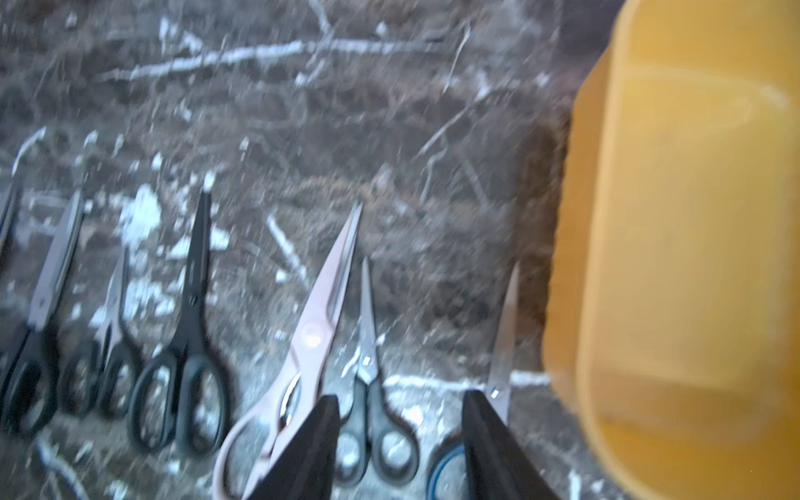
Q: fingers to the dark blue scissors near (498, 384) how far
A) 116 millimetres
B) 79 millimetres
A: A)
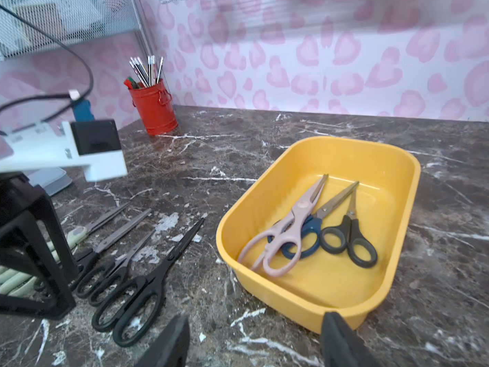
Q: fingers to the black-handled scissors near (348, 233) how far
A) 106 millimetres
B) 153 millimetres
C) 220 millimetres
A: C)
